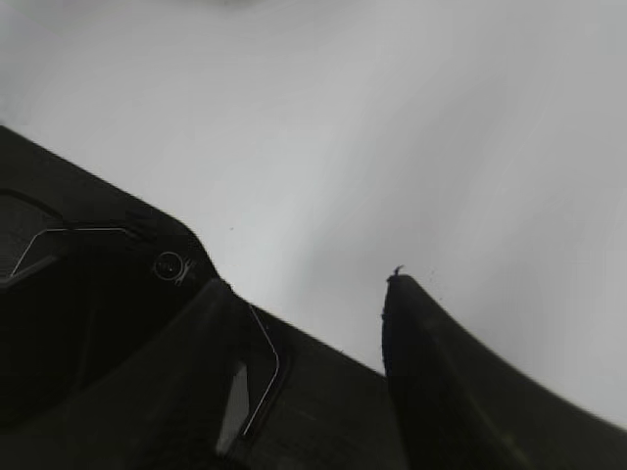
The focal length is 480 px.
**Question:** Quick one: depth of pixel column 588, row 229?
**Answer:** About 31.7 cm.

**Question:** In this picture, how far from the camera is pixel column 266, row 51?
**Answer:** About 33.3 cm.

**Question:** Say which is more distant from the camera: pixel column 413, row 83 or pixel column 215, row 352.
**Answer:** Pixel column 413, row 83.

